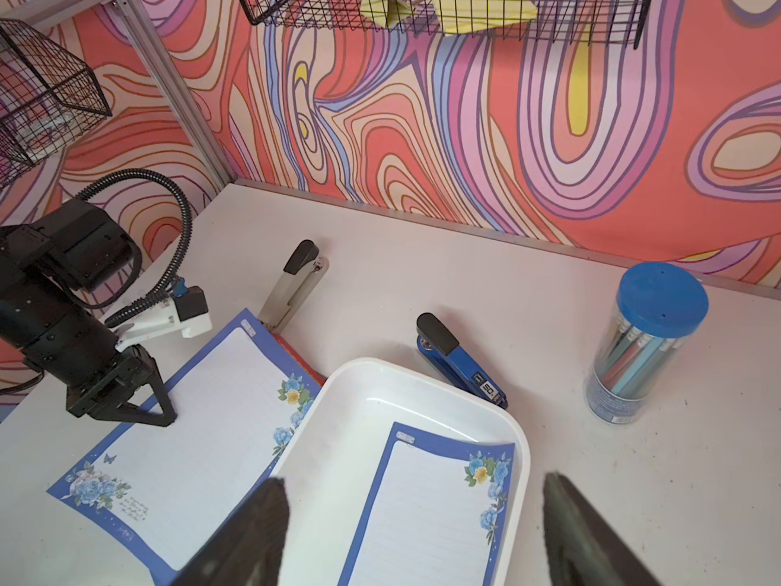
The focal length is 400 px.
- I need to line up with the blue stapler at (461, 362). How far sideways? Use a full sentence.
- The sideways correction needed to align the end effector with the blue stapler at (461, 362) is 5.2 centimeters to the right.
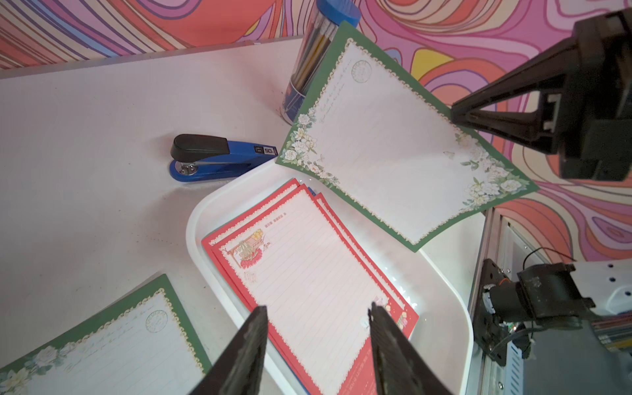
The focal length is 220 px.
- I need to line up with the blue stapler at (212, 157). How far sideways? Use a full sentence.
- The sideways correction needed to align the end effector with the blue stapler at (212, 157) is 14.2 centimeters to the left.
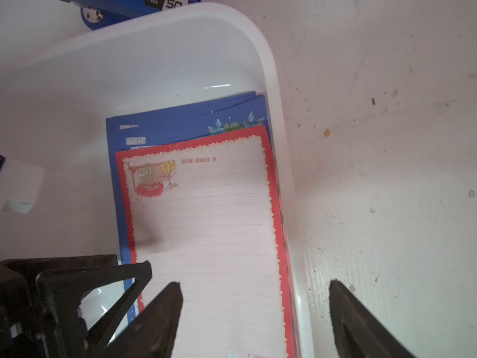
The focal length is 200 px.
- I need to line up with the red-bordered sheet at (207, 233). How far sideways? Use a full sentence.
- The sideways correction needed to align the end effector with the red-bordered sheet at (207, 233) is 5.4 centimeters to the left.
